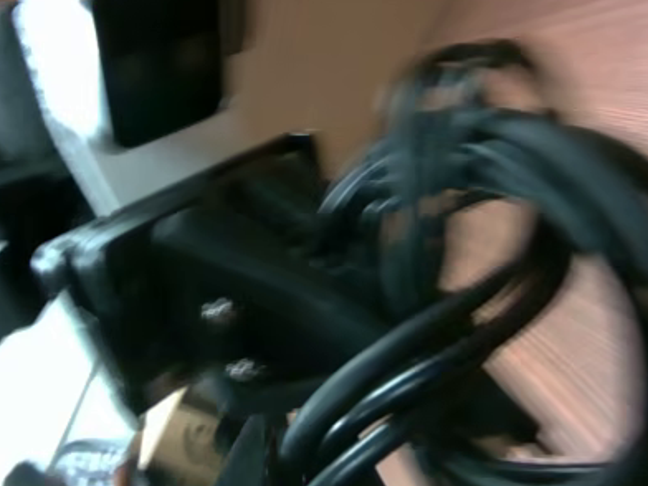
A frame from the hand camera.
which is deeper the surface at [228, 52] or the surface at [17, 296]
The surface at [17, 296]
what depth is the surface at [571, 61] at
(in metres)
About 0.451 m
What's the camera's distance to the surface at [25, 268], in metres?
About 0.225 m
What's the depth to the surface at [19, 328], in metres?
About 0.222 m
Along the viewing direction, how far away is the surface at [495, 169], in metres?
About 0.099 m
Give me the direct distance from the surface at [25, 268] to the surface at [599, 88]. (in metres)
About 0.398 m
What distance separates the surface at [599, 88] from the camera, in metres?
About 0.404 m
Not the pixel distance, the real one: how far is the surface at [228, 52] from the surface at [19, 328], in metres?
About 0.158 m
